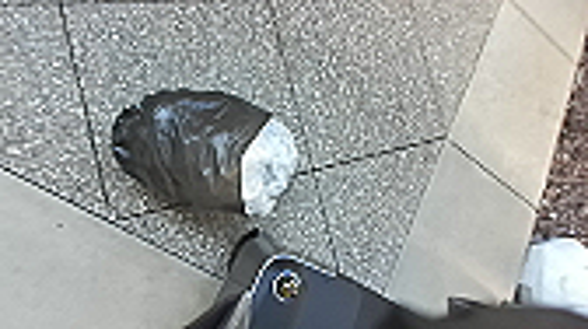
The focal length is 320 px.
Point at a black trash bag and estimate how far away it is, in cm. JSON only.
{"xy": [183, 138], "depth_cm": 66.2}
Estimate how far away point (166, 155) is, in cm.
66.5
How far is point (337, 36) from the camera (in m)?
1.17
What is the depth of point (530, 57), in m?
1.64
